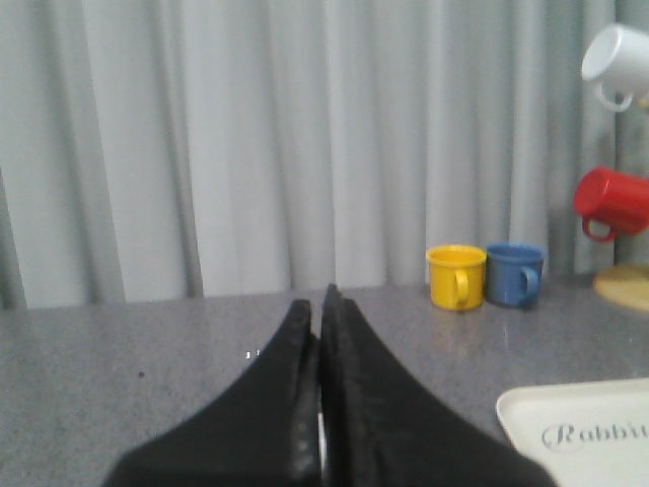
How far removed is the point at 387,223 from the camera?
726mm

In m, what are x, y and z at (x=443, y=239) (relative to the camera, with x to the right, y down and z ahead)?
(0.171, 0.027, 0.719)

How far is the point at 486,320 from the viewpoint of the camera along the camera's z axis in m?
0.612

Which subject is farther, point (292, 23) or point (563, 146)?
point (563, 146)

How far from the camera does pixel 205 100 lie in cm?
66.4

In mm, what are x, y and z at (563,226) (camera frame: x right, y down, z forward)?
(348, 8, 733)

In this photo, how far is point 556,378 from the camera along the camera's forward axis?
1.584 ft

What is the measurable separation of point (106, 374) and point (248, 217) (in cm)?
26.7

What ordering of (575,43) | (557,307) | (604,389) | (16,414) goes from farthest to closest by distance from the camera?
(575,43), (557,307), (16,414), (604,389)

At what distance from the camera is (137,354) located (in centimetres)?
57.9

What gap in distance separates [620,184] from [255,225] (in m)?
0.465

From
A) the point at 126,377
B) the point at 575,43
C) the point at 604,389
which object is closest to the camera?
the point at 604,389

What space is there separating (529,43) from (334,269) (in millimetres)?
410

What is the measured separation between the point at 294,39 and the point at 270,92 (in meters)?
0.077

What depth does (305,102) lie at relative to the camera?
686 mm

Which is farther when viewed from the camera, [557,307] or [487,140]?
[487,140]

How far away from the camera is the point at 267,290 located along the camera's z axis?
73.1 centimetres

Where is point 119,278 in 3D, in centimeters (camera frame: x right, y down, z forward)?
(-30.3, 8.4, 73.4)

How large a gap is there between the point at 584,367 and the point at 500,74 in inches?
15.57

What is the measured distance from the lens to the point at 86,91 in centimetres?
67.9

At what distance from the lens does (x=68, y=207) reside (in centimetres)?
70.4

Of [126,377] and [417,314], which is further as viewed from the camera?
[417,314]

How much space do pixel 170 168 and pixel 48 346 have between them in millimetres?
271
